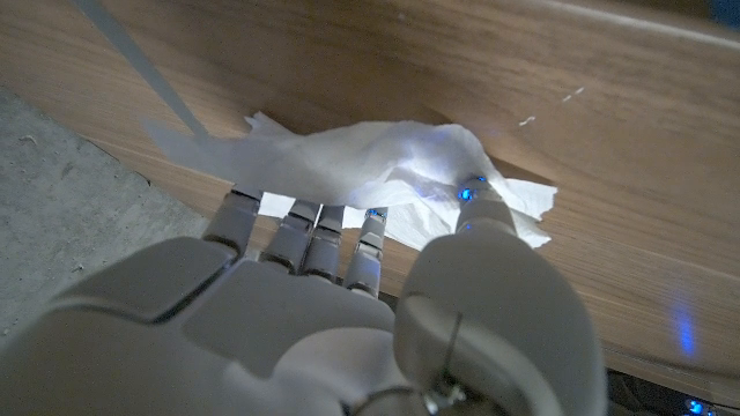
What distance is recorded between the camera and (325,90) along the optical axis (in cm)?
10.0

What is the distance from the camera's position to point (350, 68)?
0.291 feet

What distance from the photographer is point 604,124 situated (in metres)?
0.078

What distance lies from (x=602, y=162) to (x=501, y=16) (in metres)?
0.063

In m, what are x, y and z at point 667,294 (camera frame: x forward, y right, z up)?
(0.153, 0.180, -0.044)

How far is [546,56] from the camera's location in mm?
67

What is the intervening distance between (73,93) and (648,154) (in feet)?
0.992

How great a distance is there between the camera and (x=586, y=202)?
0.108m

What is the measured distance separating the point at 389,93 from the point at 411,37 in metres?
0.020

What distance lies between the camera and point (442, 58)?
76 millimetres

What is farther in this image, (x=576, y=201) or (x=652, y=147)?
(x=576, y=201)

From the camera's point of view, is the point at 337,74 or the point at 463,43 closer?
the point at 463,43

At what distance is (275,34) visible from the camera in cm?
8.7

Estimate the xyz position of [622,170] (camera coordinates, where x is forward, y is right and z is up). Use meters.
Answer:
(0.089, 0.090, 0.014)

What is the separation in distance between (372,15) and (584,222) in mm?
124

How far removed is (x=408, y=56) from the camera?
0.257ft
